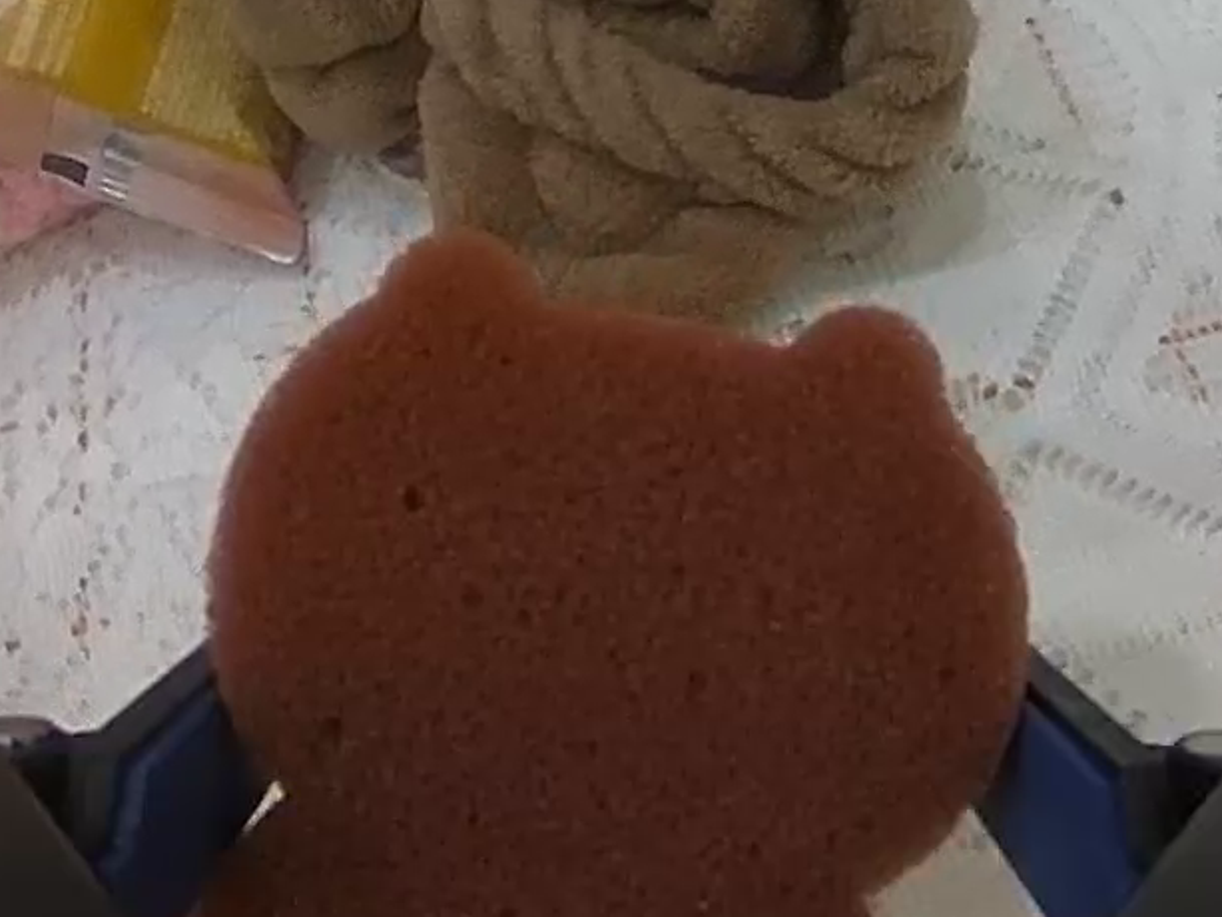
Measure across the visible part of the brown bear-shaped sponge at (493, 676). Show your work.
Physical span ≈ 5.8 cm
Opposite edges: (209, 649), (1009, 727)
Span in the image = √((1009 − 209)² + (727 − 649)²) = 804 px
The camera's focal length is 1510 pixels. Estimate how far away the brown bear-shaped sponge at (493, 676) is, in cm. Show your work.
Depth = focal length × physical span ÷ span in the image = 1510 × 5.8 ÷ 804 = 10.9 cm
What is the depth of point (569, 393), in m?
0.107
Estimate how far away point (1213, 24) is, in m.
0.260
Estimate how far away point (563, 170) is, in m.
0.235
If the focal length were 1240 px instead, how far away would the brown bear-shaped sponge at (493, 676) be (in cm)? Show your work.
Depth = focal length × physical span ÷ span in the image = 1240 × 5.8 ÷ 804 = 8.9 cm
